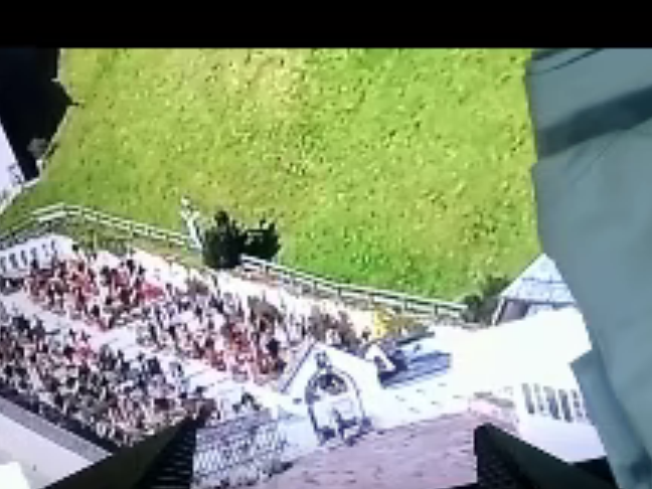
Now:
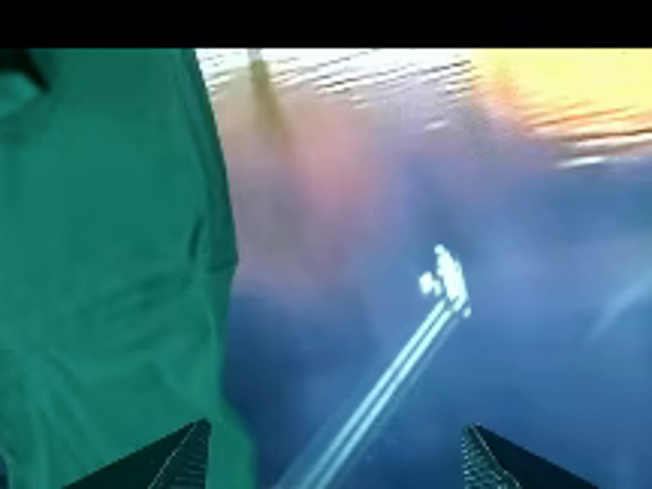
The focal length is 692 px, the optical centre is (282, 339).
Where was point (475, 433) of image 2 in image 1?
on the gripper
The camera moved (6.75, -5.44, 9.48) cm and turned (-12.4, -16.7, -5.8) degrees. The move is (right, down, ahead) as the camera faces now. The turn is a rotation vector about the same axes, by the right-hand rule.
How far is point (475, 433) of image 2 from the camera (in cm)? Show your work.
Same point in image 1: it moves with the camera, so can't triangulate
Estimated depth ≈ 15.8 cm
